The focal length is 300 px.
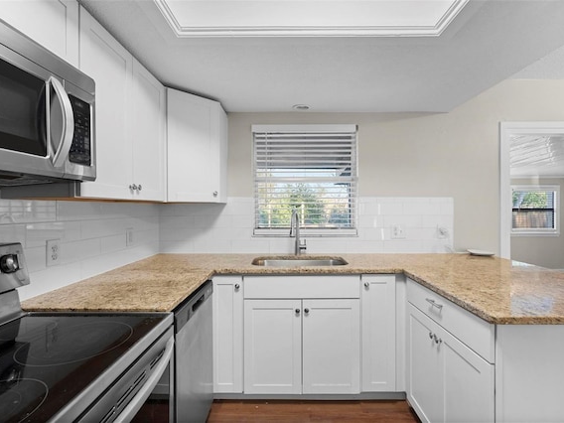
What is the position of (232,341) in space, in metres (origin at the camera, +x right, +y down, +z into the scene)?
(-0.32, 0.86, 2.02)

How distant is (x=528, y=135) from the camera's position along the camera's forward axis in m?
2.65

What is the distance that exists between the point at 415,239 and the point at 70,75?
102 inches

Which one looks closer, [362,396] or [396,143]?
[362,396]

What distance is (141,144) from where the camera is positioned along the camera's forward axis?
5.86 ft

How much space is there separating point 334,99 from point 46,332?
2.18 m

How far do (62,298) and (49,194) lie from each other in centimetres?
49

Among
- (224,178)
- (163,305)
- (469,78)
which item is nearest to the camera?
(163,305)

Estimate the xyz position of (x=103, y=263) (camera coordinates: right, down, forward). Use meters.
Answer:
(-1.10, 0.32, 1.90)

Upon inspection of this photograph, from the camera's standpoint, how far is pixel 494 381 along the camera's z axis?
1.10m

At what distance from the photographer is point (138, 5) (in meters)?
1.31

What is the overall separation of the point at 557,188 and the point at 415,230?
1300 millimetres

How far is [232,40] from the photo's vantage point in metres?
1.53

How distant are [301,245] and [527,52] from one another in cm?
194

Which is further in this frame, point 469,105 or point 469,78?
point 469,105

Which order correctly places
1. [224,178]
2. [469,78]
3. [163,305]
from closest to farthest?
[163,305] < [469,78] < [224,178]

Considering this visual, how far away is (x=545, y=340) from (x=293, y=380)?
4.73 ft

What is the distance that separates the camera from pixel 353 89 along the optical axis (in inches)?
84.4

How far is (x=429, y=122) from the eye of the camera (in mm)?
2666

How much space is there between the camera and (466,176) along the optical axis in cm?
266

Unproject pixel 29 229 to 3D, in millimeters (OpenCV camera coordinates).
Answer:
(-1126, 82, 1381)

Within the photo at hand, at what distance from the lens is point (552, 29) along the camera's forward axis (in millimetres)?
1422

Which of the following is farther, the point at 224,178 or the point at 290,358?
the point at 224,178
